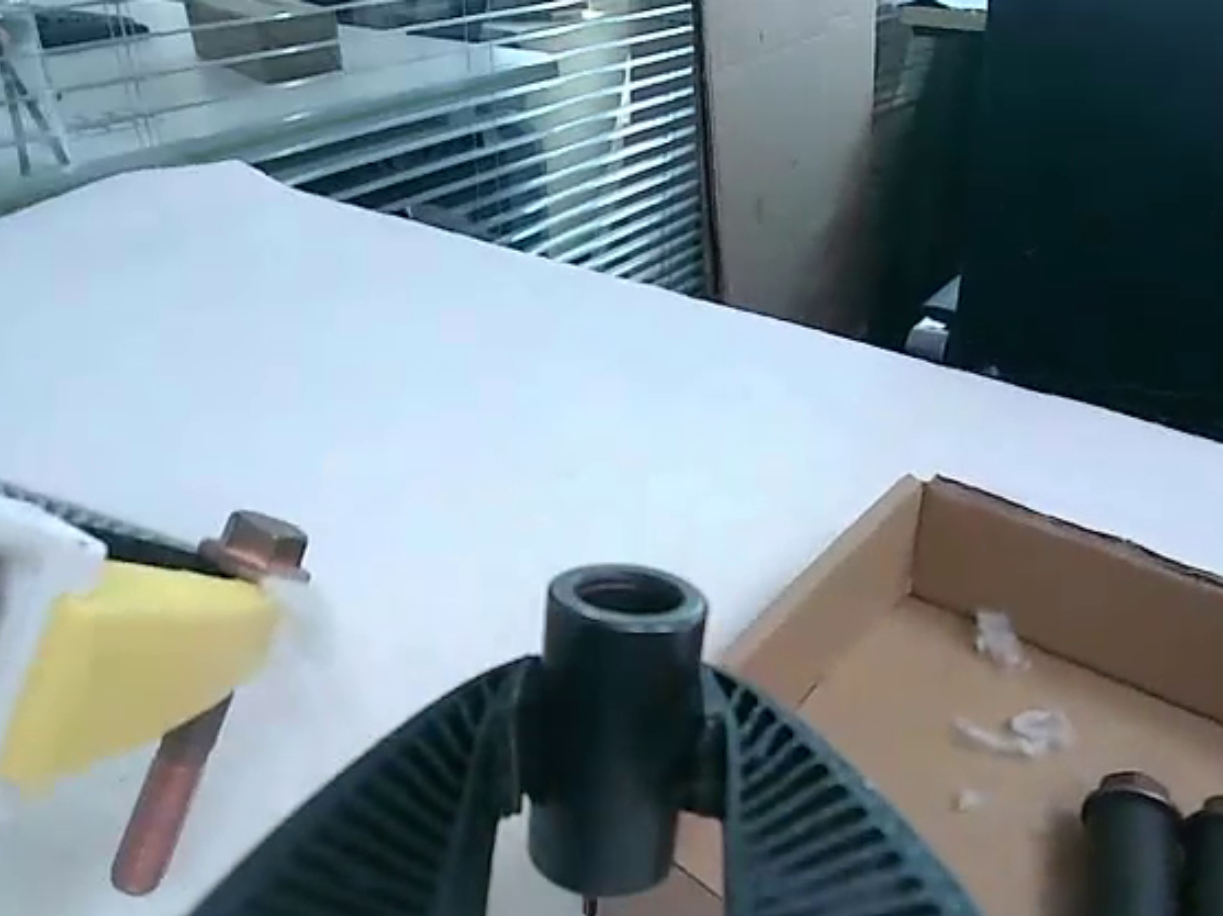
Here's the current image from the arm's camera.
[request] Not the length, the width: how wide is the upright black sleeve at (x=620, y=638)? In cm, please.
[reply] 2.0 cm
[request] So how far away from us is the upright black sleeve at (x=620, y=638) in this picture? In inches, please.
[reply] 4.7 in
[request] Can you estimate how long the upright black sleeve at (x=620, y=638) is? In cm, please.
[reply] 4.4 cm
